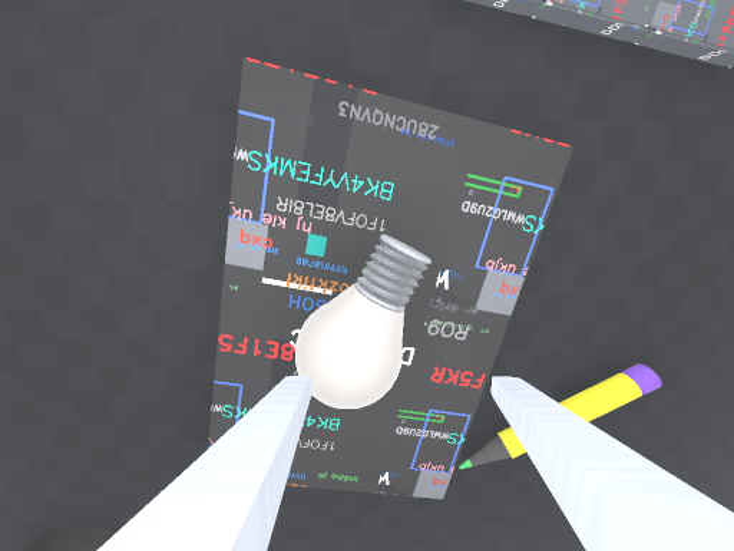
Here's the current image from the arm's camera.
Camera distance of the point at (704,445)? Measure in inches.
9.4
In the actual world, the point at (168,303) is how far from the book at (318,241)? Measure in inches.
4.1
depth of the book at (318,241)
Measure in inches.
5.9
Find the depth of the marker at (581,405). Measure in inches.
7.9
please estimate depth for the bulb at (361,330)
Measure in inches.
4.6
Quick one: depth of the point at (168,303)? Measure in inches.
6.8
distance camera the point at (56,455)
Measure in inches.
7.8
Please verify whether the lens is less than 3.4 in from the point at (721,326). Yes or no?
no
